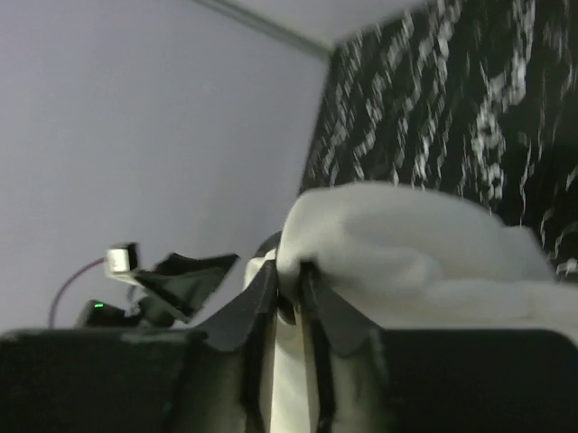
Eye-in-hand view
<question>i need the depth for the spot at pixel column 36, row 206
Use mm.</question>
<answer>722 millimeters</answer>
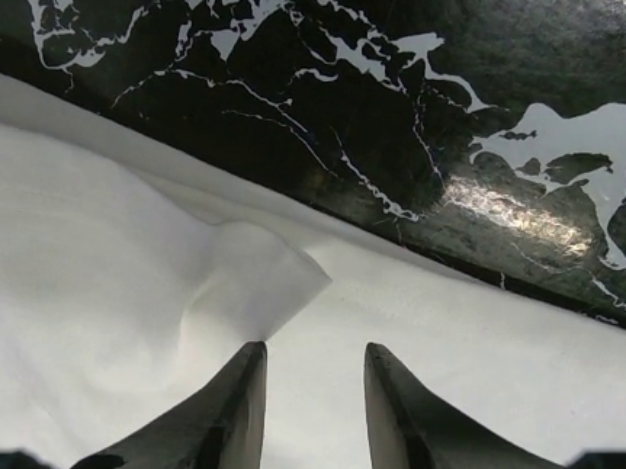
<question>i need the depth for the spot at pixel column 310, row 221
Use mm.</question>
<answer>154 millimeters</answer>
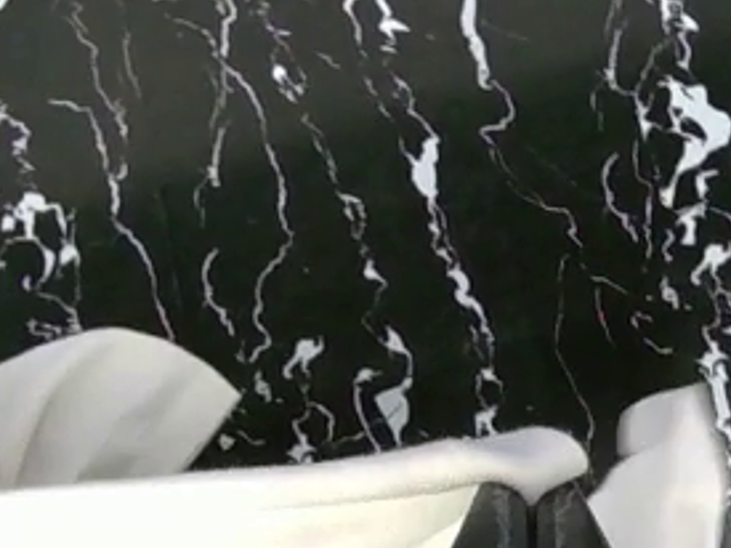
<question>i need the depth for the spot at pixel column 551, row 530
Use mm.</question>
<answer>118 millimeters</answer>
